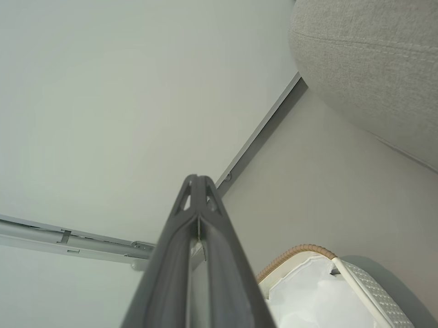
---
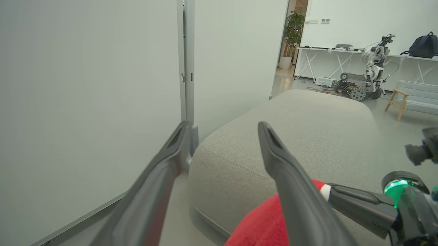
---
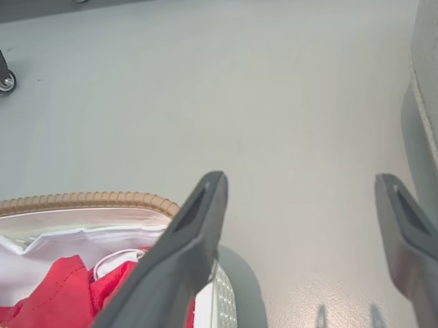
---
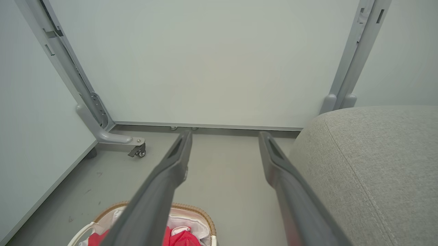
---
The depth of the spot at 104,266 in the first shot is 690 millimeters.
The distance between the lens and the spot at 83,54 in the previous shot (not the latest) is 619 millimeters.
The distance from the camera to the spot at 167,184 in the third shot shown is 464 millimeters.
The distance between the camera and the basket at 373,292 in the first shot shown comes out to 309 millimeters.
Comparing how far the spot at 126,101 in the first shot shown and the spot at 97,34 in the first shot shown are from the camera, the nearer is the spot at 97,34 in the first shot shown.
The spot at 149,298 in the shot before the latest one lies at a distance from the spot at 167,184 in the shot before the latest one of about 394 millimeters.
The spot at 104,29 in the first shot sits 464 millimeters from the camera.
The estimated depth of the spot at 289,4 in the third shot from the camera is 547 millimeters.
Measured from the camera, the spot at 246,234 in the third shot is 407 millimeters away.
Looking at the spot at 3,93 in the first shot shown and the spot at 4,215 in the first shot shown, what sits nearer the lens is the spot at 3,93 in the first shot shown.
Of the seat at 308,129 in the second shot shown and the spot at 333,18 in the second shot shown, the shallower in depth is the seat at 308,129 in the second shot shown.
